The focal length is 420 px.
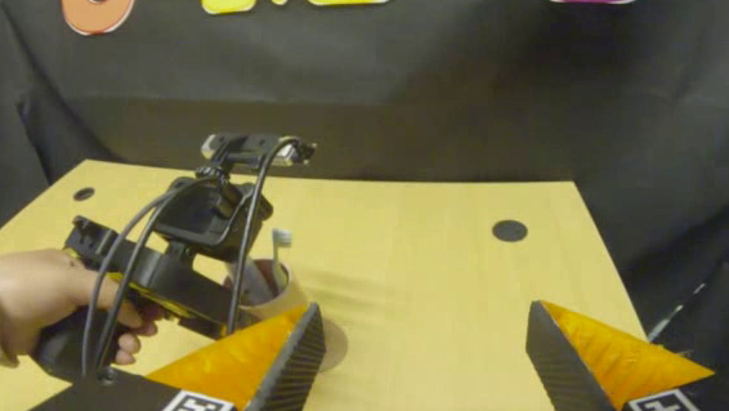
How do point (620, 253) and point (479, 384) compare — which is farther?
point (620, 253)

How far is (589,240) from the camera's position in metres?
0.544

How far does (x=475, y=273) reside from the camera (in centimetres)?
52.6

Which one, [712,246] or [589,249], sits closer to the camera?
[589,249]

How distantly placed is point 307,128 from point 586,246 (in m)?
0.516

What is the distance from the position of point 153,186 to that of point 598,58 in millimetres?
857

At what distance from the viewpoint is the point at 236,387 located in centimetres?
10.2

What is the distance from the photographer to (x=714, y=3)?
1.257ft

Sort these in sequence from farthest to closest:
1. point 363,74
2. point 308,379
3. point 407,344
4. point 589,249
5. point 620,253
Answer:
1. point 620,253
2. point 363,74
3. point 589,249
4. point 407,344
5. point 308,379

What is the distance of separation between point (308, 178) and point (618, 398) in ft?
2.416

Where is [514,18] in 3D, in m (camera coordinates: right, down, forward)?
(0.214, -0.303, 0.508)

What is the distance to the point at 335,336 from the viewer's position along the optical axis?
1.508ft

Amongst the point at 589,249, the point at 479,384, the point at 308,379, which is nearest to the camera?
the point at 308,379

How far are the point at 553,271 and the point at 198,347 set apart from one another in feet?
1.511

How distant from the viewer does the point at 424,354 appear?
424 mm

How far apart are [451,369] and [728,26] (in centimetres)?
68.9

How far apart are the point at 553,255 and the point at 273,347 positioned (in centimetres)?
49.8

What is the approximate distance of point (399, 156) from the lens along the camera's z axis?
71.7 cm

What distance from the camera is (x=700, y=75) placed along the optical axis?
1.520 feet

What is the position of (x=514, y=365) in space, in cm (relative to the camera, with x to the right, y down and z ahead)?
(14.9, 20.2, 39.2)

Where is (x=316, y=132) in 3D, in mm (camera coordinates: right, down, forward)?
(-88, -146, 724)

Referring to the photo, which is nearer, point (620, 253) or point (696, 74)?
point (696, 74)

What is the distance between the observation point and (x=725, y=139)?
19.86 inches
